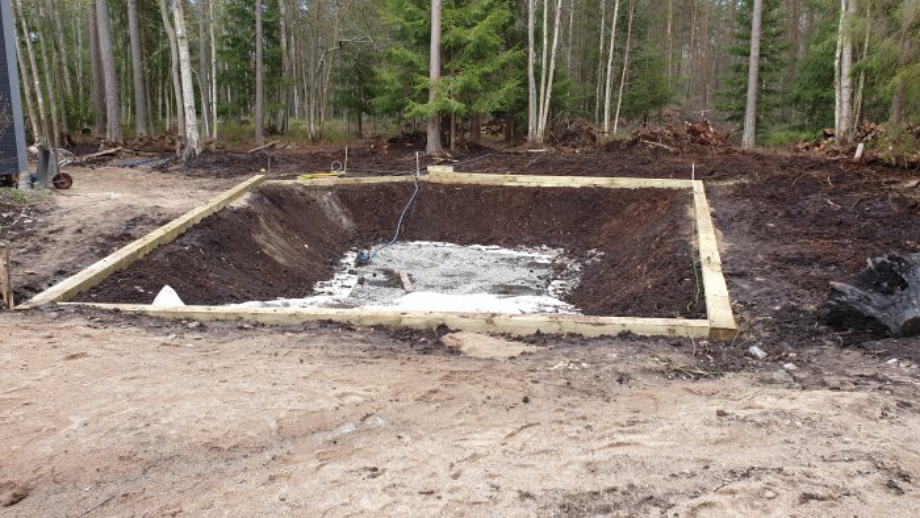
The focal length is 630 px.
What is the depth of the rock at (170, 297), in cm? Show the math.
Endpoints: (151, 304), (185, 304)
Actual span: about 34.3 cm
Apparent span = 185 - 151 = 34 px
Depth = focal length * actual span / apparent span = 630 * 34.3 / 34 = 635.6 cm
